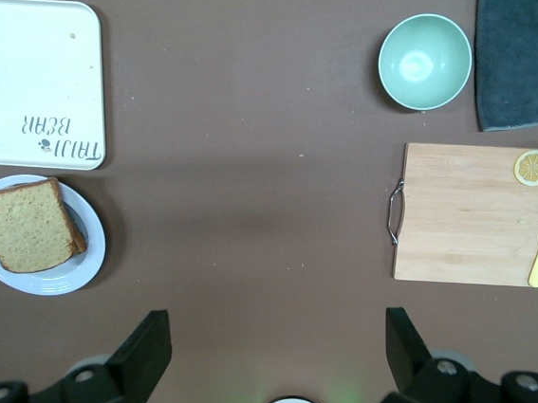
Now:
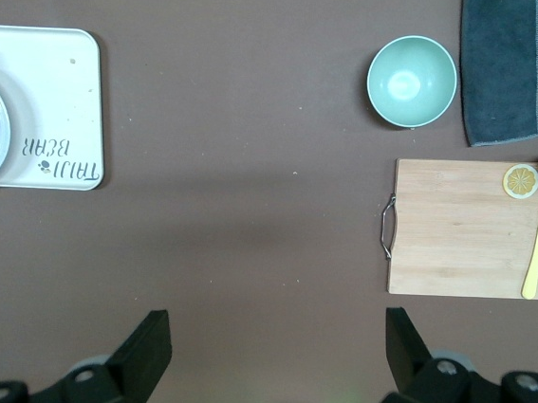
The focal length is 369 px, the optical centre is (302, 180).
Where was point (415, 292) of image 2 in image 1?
[420, 278]
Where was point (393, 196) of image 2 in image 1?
[401, 181]
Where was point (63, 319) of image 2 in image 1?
[65, 299]
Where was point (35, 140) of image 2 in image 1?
[35, 118]
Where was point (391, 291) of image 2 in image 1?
[397, 277]
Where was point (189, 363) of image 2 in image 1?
[192, 345]
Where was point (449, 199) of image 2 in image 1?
[458, 185]
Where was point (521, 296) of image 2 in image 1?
[527, 284]
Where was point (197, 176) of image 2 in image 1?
[201, 158]
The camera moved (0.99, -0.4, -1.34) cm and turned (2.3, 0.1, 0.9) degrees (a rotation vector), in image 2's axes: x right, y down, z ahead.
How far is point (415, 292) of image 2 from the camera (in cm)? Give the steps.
In image 1: (420, 278)
Lens distortion: small
With the camera's turn undone = (420, 278) rotated by (-2.3, -0.1, -0.9) degrees = (422, 292)
Shift in x = 422 - 415 = 7 px, too small to triangulate
Estimated depth ≈ 64.1 cm
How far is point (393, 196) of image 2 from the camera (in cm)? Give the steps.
In image 1: (401, 181)
Lens distortion: small
With the camera's turn undone = (401, 181) rotated by (-2.3, -0.1, -0.9) degrees = (401, 194)
Shift in x = 401 - 393 = 8 px, too small to triangulate
Estimated depth ≈ 61.9 cm
